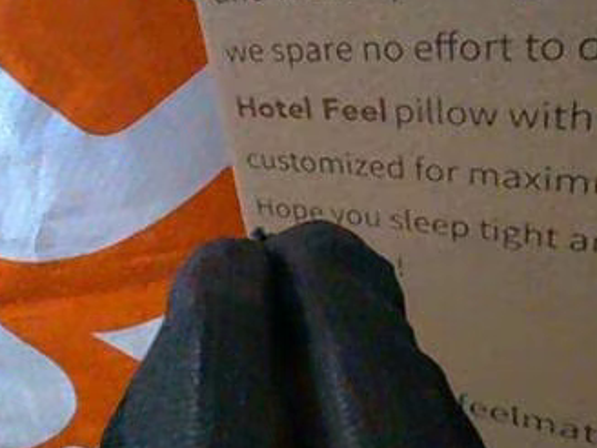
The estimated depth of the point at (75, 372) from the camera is 26.1 cm.
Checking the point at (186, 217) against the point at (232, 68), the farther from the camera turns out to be the point at (186, 217).
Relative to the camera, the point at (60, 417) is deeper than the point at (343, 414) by 21.0 cm.
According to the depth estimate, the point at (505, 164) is 15.8 cm from the camera.
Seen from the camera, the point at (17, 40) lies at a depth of 19.3 cm.
